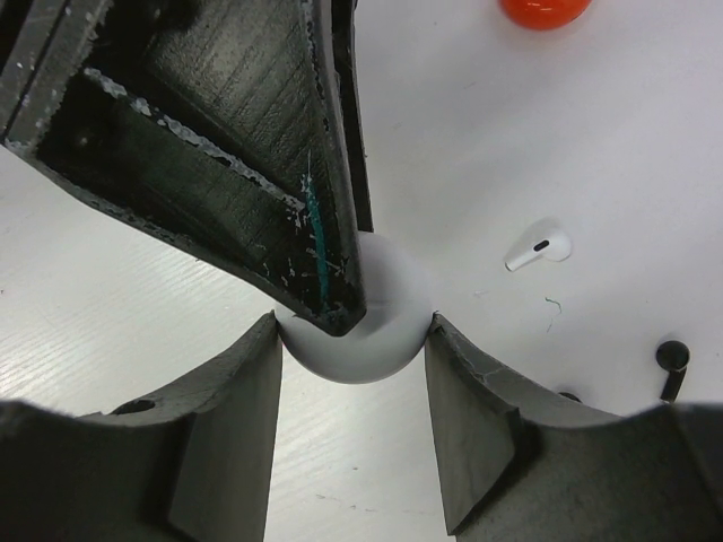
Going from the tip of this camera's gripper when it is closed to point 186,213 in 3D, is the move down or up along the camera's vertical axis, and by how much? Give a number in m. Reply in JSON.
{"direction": "up", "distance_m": 0.030}

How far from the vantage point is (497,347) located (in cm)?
23.0

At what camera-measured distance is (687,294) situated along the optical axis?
0.723 ft

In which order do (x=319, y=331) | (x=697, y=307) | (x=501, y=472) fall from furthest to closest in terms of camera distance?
(x=697, y=307) → (x=319, y=331) → (x=501, y=472)

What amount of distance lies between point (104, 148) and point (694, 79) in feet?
0.877

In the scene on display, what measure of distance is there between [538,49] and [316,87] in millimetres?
194

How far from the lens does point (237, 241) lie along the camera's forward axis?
102mm

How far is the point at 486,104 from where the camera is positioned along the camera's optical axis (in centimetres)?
23.1

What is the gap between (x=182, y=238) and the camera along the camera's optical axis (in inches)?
3.90

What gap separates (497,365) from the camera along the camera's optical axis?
9.8cm

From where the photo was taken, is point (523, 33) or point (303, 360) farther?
point (523, 33)

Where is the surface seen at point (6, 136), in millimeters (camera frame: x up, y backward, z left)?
(25, -79, 64)

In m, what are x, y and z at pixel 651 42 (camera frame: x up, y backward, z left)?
(0.118, -0.223, -0.148)

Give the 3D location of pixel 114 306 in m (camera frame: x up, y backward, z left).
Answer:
(-0.020, -0.251, 0.141)

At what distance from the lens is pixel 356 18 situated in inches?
9.38

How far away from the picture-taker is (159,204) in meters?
0.096

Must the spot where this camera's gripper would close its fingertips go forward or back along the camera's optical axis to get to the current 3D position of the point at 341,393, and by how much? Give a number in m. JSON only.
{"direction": "forward", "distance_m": 0.088}

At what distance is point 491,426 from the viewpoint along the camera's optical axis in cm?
7.2

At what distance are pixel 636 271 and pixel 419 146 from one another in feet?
0.422

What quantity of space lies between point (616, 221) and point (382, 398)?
0.152 meters

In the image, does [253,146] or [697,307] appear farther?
[697,307]

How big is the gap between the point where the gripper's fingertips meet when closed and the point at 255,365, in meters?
0.054

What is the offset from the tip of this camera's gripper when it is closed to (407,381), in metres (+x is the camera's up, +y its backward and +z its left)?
(-0.041, -0.085, -0.026)

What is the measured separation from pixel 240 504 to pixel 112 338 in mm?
204

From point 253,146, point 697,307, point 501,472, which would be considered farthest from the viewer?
point 697,307

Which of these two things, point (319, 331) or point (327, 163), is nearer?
point (327, 163)
